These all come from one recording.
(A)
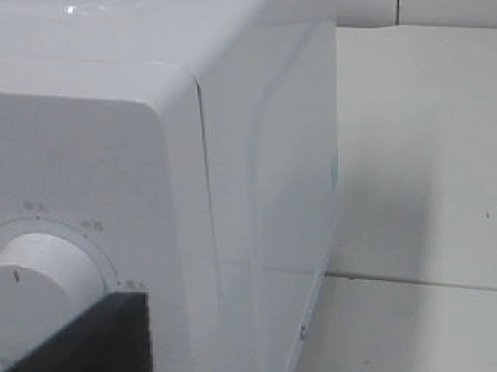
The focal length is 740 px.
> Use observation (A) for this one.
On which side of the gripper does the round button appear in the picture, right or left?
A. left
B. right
A.
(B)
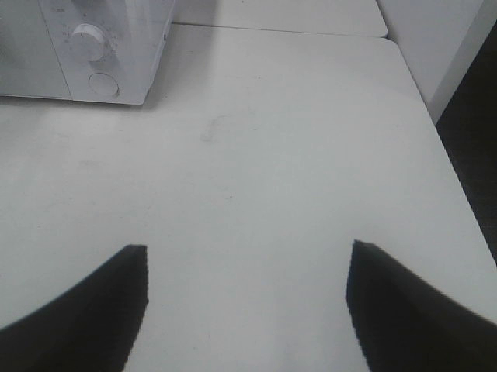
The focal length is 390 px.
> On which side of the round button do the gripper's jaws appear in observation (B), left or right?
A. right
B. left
A.
